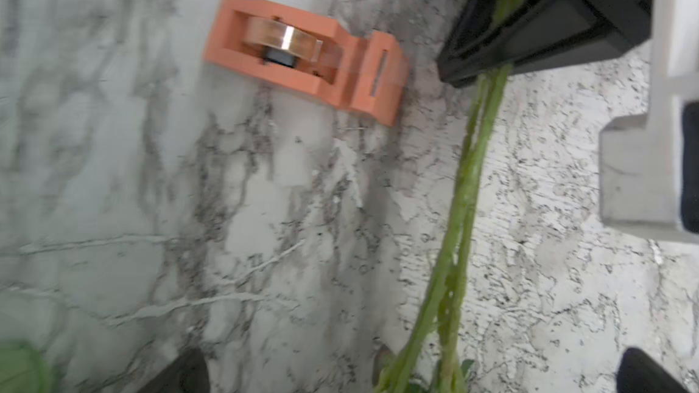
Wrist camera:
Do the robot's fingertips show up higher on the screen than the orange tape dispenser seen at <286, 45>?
No.

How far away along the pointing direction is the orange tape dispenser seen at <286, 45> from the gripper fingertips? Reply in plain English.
Measured along the approach axis, the fingertips are short of the orange tape dispenser seen at <286, 45> by 0.164 m.

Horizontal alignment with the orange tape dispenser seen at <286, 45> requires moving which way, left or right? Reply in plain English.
Relative to the end effector, the orange tape dispenser seen at <286, 45> falls on the left.

